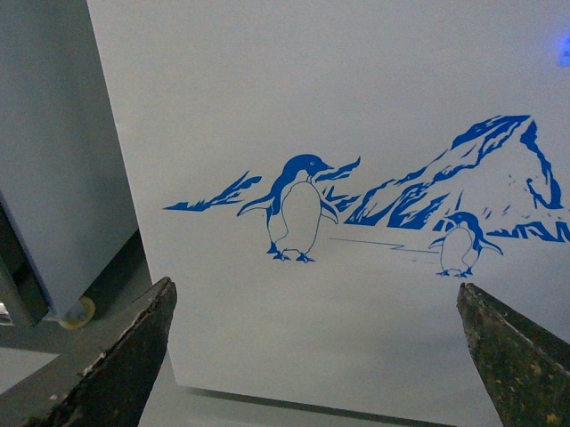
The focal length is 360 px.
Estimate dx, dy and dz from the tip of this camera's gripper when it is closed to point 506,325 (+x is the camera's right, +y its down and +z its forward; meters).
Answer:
(0.042, 0.003, -0.021)

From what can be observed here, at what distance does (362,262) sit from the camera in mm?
338

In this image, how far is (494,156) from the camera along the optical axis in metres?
0.27

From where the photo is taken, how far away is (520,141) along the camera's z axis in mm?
263

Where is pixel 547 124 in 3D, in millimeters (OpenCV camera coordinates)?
(190, -68, 255)

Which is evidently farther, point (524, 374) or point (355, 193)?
point (355, 193)

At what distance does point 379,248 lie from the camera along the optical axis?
12.89 inches

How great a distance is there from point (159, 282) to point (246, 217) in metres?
0.24

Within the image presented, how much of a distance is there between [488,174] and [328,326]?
219 millimetres

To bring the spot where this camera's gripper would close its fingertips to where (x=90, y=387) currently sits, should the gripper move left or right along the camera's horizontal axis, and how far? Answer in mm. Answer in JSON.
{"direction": "left", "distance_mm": 44}

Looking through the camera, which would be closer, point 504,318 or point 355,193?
point 504,318

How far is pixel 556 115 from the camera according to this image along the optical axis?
9.91 inches

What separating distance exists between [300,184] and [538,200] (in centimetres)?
19.3

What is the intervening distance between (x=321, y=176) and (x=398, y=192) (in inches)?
2.58

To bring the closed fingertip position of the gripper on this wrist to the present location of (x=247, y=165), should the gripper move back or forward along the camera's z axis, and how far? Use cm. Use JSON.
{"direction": "forward", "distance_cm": 20.5}

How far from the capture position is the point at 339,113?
273 millimetres

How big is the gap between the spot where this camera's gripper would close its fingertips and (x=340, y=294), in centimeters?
27.0

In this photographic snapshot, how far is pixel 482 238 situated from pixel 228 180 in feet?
0.75

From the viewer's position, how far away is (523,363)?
7.5 centimetres

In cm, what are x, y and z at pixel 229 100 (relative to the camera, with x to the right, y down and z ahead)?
(-4.4, -9.3, 28.0)

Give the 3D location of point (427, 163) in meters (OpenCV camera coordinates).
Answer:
(0.114, -0.044, 0.282)

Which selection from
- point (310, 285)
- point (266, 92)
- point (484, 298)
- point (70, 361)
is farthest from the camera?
point (310, 285)

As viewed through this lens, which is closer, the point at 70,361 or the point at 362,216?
the point at 70,361

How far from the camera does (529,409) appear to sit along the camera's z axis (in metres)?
0.08

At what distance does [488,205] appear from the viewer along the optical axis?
0.29 m

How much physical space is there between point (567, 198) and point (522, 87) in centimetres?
10.1

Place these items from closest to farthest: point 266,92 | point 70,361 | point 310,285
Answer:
point 70,361
point 266,92
point 310,285
